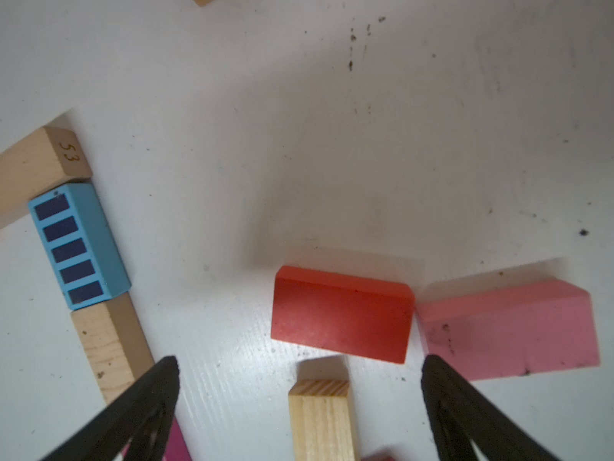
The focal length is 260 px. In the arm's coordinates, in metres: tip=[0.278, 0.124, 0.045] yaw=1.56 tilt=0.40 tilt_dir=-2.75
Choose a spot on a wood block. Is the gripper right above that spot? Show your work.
Wood block: pixel (320, 393)
Spot straight below the gripper: (306, 337)
Error right in the picture ≈ 0.006 m
Error up in the picture ≈ -0.032 m
Picture right, in the arm's axes = (cos(yaw), sin(yaw)) = (cos(1.56), sin(1.56)) = (0.011, 1.000)
Picture up, in the arm's axes = (-sin(yaw), cos(yaw)) = (-1.000, 0.011)
Move = error right × picture right + error up × picture up = 0.006 × (0.011, 1.000) + (-0.032) × (-1.000, 0.011) = (0.032, 0.006) m
Target = tip + move = (0.278, 0.124) + (0.032, 0.006) = (0.310, 0.130) m
Distance to move = √(0.032² + 0.006²) = 0.033 m
Lined up (within 0.02 m)? 0.033 ≥ 0.02, so no
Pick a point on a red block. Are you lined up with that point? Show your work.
Red block: pixel (342, 315)
Spot straight below the gripper: (306, 337)
Error right in the picture ≈ 0.017 m
Error up in the picture ≈ 0.011 m
Picture right, in the arm's axes = (cos(yaw), sin(yaw)) = (cos(1.56), sin(1.56)) = (0.011, 1.000)
Picture up, in the arm's axes = (-sin(yaw), cos(yaw)) = (-1.000, 0.011)
Move = error right × picture right + error up × picture up = 0.017 × (0.011, 1.000) + 0.011 × (-1.000, 0.011) = (-0.011, 0.017) m
Target = tip + move = (0.278, 0.124) + (-0.011, 0.017) = (0.267, 0.141) m
Distance to move = √((-0.011)² + 0.017²) = 0.02025 m
Lined up (within 0.02 m)? 0.02025 ≥ 0.02, so no
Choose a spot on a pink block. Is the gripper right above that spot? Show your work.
Pink block: pixel (509, 332)
Spot straight below the gripper: (306, 337)
Error right in the picture ≈ 0.084 m
Error up in the picture ≈ 0.010 m
Picture right, in the arm's axes = (cos(yaw), sin(yaw)) = (cos(1.56), sin(1.56)) = (0.011, 1.000)
Picture up, in the arm's axes = (-sin(yaw), cos(yaw)) = (-1.000, 0.011)
Move = error right × picture right + error up × picture up = 0.084 × (0.011, 1.000) + 0.010 × (-1.000, 0.011) = (-0.009, 0.084) m
Target = tip + move = (0.278, 0.124) + (-0.009, 0.084) = (0.269, 0.208) m
Distance to move = √((-0.009)² + 0.084²) = 0.084 m
Lined up (within 0.02 m)? 0.084 ≥ 0.02, so no
